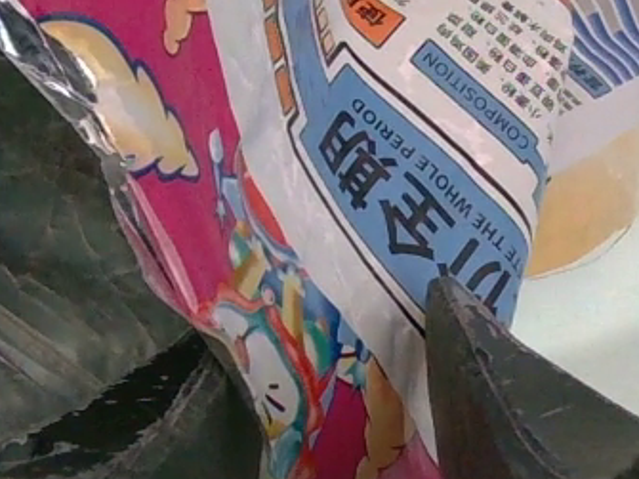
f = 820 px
<question>the depth at pixel <27, 199>?</question>
<answer>13.6 centimeters.</answer>
<question>Check which of pixel <287, 67> and pixel <546, 416> is farther from the camera.</question>
<answer>Pixel <287, 67>.</answer>
<question>Which one is farther, camera-wise: pixel <445, 186> or pixel <27, 10>?</question>
<answer>Pixel <445, 186>.</answer>
<question>Which has the lower depth value, pixel <287, 105> or pixel <395, 81>?</question>
<answer>Pixel <287, 105>.</answer>
